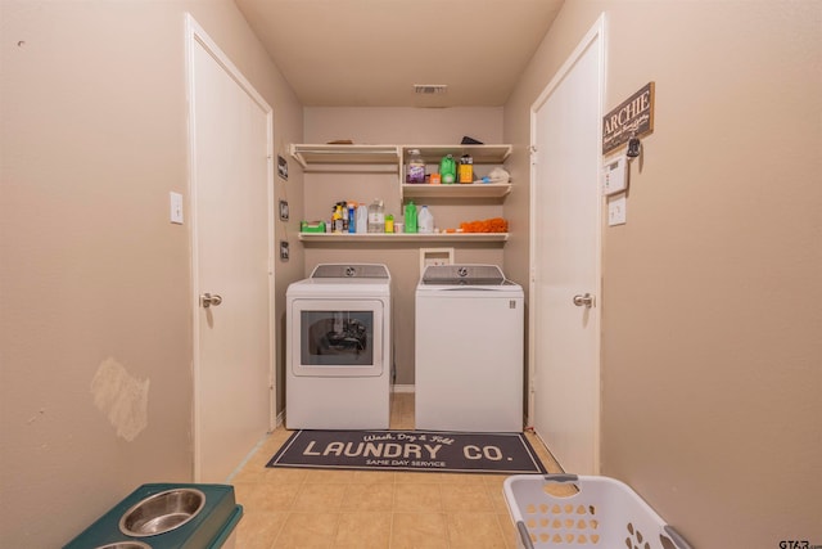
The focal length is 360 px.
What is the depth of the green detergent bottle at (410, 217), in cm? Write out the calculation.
Edges: (410, 200), (410, 233)
Real span ≈ 26.7 cm
Span in the image = 233 - 200 = 33 px
Distance = focal length · real span / span in the image = 360 · 26.7 / 33 = 291.3 cm
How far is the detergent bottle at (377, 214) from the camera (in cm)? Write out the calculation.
Edges: (377, 199), (377, 233)
Real span ≈ 27.8 cm
Span in the image = 233 - 199 = 34 px
Distance = focal length · real span / span in the image = 360 · 27.8 / 34 = 294.4 cm
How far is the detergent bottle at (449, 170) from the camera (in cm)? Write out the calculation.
Edges: (447, 154), (448, 184)
Real span ≈ 23.4 cm
Span in the image = √((448 - 447)² + (184 - 154)²) = 30 px
Distance = focal length · real span / span in the image = 360 · 23.4 / 30 = 280.8 cm
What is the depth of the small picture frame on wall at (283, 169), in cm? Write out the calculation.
Edges: (282, 155), (283, 180)
Real span ≈ 17.3 cm
Span in the image = √((283 - 282)² + (180 - 155)²) = 25 px
Distance = focal length · real span / span in the image = 360 · 17.3 / 25 = 249.1 cm
